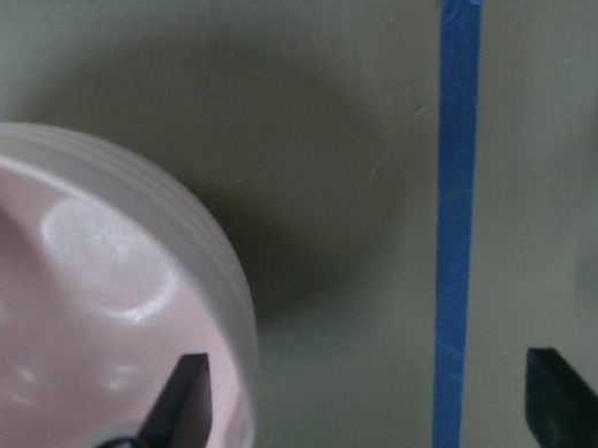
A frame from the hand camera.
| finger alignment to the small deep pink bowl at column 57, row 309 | Left 10.0 centimetres / up 1.1 centimetres. |
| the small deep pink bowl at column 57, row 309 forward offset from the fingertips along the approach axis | 1.6 centimetres. |
